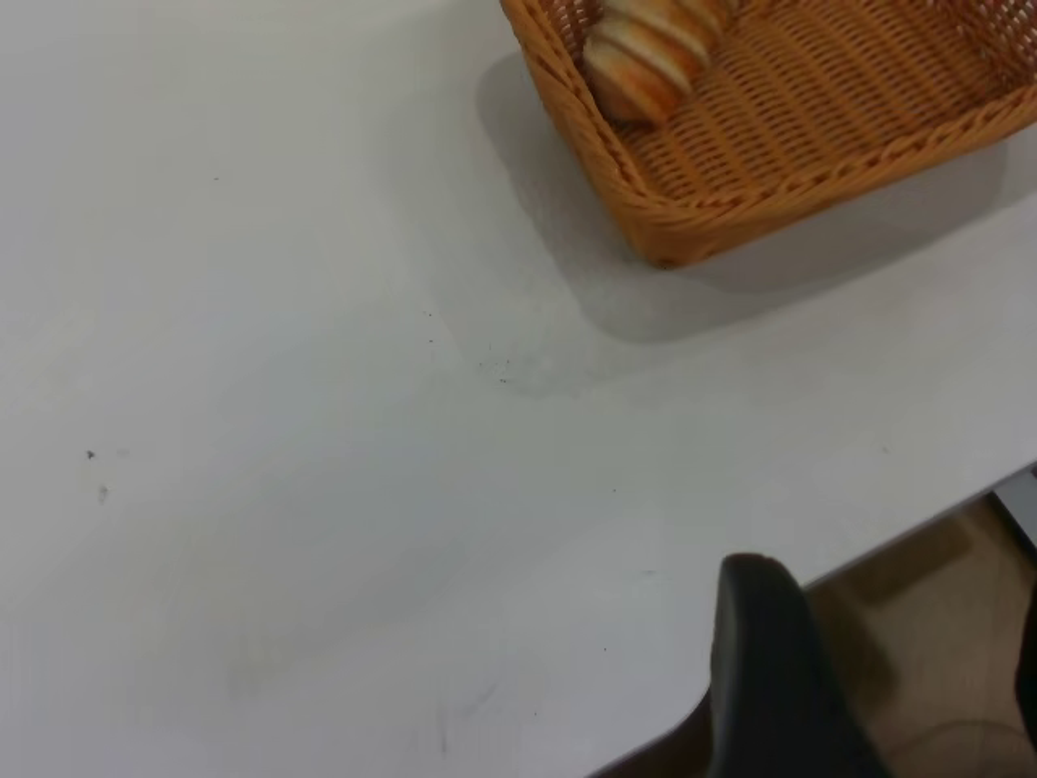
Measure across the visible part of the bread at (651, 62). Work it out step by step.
True size ≈ 6.6 cm
Edge pixels: (585, 62), (710, 62)
Size in pixels = 710 - 585 = 125 px
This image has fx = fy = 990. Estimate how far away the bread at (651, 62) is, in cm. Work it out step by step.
Depth = focal length * true size / size in pixels = 990 * 6.6 / 125 = 52.3 cm
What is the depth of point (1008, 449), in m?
0.448
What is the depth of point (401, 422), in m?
0.455
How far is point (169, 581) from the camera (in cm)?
41.9
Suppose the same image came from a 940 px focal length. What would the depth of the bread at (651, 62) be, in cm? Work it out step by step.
Depth = focal length * true size / size in pixels = 940 * 6.6 / 125 = 49.6 cm
